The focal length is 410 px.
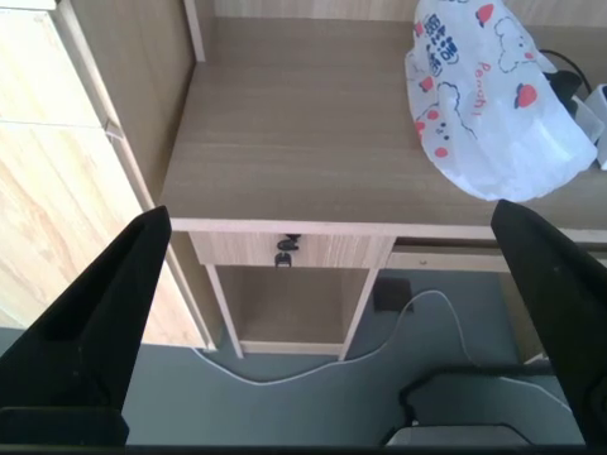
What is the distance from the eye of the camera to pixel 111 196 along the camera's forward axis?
53.9cm

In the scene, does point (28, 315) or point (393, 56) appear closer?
point (393, 56)

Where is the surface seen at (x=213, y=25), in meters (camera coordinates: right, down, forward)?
(-0.160, -0.356, 0.740)

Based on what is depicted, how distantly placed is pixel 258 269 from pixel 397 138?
639 millimetres

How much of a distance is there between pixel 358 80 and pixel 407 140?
0.149 m

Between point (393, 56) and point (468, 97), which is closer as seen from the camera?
point (468, 97)

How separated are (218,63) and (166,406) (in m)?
0.823

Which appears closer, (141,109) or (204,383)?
(141,109)

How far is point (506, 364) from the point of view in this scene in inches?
44.74

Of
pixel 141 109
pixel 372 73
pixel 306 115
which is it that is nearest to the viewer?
pixel 141 109

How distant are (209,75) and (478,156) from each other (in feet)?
1.403

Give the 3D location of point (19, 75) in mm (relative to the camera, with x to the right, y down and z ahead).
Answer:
(-271, -146, 392)

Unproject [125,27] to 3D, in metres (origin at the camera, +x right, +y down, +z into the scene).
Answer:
(-0.197, -0.222, 0.459)

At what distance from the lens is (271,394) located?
1.060 metres

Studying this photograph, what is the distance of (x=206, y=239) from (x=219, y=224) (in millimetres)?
68

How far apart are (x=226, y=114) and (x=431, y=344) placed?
0.864 meters

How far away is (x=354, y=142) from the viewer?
60.3 cm

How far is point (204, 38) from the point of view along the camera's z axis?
0.678 m

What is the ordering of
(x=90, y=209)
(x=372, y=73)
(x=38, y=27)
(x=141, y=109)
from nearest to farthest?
(x=38, y=27) → (x=141, y=109) → (x=90, y=209) → (x=372, y=73)

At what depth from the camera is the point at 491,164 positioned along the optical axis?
20.53 inches

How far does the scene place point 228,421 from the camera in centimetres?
101.9

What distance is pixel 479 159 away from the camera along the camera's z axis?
1.722ft

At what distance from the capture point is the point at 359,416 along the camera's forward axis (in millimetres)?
1040
